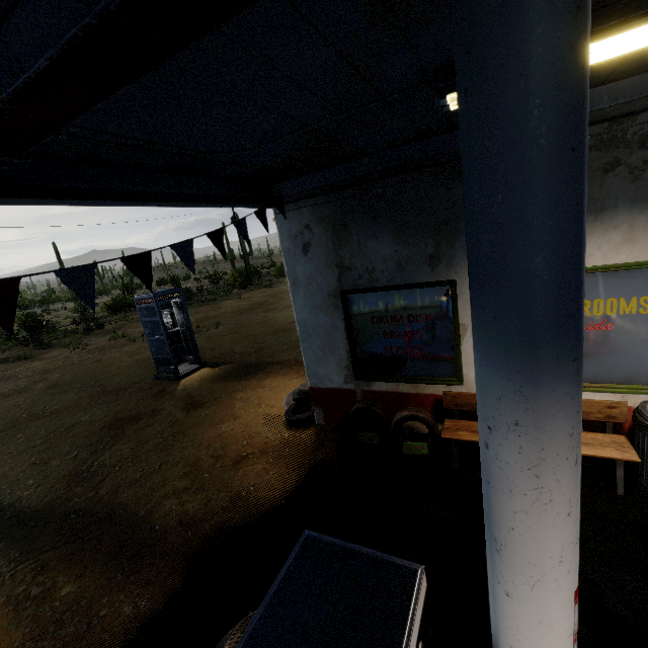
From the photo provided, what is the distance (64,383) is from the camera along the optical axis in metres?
11.6

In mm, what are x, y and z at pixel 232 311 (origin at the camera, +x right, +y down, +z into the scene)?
(-6027, -833, 21312)

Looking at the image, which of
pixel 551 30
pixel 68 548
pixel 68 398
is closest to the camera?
pixel 551 30

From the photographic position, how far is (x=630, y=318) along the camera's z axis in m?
3.74

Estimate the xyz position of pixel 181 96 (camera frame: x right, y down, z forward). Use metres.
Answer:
(-0.85, -1.35, 1.93)

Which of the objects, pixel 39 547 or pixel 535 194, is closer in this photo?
pixel 535 194

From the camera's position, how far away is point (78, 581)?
3.83 metres

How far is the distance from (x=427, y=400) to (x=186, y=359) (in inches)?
344

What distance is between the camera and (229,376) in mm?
9672

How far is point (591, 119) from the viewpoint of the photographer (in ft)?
10.4

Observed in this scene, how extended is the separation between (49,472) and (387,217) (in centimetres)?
770

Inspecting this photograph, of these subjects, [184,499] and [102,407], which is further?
[102,407]

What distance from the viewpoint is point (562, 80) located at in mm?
686

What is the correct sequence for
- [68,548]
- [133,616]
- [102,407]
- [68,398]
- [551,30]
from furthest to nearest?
1. [68,398]
2. [102,407]
3. [68,548]
4. [133,616]
5. [551,30]

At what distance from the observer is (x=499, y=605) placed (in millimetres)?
1177

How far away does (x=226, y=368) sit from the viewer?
34.1 ft

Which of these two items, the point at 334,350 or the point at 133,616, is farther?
the point at 334,350

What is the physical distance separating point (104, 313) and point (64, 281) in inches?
1407

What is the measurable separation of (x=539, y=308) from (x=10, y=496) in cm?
830

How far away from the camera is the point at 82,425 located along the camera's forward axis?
7.98 meters

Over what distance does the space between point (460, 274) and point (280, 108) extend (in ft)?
10.1

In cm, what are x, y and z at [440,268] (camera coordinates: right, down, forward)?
(160, -76, 444)

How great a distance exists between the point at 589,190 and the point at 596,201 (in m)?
0.14
